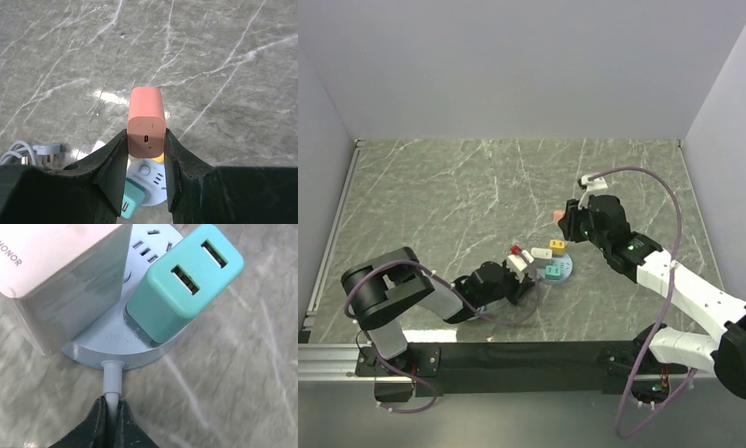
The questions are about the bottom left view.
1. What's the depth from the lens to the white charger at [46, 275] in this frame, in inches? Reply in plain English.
From where the picture was taken, the white charger at [46, 275] is about 3.2 inches away.
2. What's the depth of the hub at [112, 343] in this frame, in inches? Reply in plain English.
From where the picture was taken, the hub at [112, 343] is about 5.5 inches away.
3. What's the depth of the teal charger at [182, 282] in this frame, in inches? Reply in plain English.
From where the picture was taken, the teal charger at [182, 282] is about 4.0 inches away.
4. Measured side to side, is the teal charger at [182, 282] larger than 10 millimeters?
yes
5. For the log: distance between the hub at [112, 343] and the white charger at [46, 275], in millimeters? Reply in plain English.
Straight-line distance, the hub at [112, 343] to the white charger at [46, 275]: 65 millimeters.
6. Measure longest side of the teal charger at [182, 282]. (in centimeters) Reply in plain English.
Along its longest axis, the teal charger at [182, 282] measures 5.8 centimeters.
